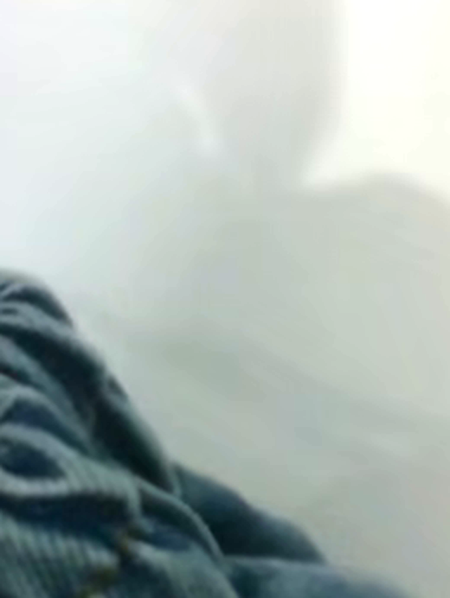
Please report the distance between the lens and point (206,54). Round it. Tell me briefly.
Roughly 26 centimetres from the viewpoint.
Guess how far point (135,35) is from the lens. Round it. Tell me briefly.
Estimated at 26 centimetres.
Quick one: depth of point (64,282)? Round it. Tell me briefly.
I'd estimate 27 centimetres.
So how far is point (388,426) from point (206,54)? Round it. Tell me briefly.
11 centimetres or so.
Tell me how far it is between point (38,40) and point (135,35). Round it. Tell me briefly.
Roughly 2 centimetres.
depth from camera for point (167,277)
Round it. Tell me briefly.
The camera is 27 centimetres from point (167,277).
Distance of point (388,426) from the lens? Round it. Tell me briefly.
It's roughly 29 centimetres from the lens.
